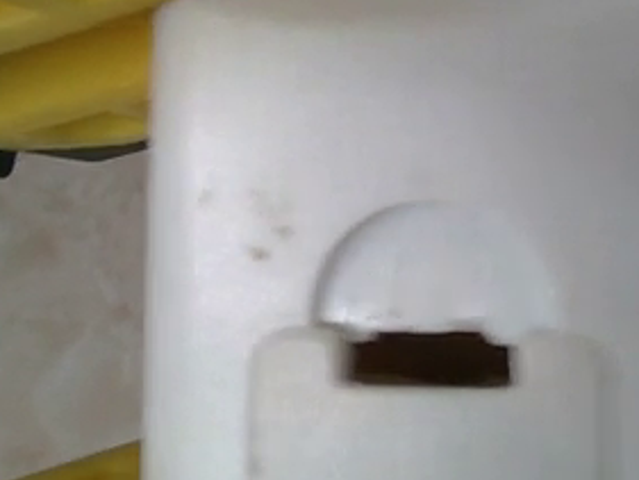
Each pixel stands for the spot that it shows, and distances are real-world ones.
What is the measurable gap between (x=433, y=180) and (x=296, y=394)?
0.058ft

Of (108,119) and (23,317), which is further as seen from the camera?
(23,317)

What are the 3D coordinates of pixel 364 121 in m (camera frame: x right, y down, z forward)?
(0.003, -0.008, 0.064)

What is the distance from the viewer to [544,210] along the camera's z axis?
61 millimetres

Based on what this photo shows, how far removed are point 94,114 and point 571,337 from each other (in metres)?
0.054

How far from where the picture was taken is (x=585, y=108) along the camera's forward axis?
0.196 ft

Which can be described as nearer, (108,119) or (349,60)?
(349,60)

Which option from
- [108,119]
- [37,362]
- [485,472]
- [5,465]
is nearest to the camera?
[485,472]

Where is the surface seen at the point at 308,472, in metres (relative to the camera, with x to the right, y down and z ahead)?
(-0.001, 0.016, 0.064)

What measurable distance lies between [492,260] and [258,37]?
2.4 centimetres

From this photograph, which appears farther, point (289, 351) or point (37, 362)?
point (37, 362)

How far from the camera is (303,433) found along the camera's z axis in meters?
0.064

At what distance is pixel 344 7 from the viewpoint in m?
0.064

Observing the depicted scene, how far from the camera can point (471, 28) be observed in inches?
2.42

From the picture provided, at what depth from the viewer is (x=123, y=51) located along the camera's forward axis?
83mm

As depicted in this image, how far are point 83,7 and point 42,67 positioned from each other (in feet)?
0.082

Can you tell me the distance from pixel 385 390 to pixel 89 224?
0.500 metres

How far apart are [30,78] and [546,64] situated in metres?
0.053

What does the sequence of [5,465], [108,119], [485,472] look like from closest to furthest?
[485,472] < [108,119] < [5,465]

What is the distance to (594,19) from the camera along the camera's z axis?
60 millimetres

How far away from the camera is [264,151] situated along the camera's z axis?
0.066 meters

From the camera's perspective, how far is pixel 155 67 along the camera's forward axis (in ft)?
0.233

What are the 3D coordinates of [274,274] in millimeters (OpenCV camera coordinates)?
(-3, 2, 66)
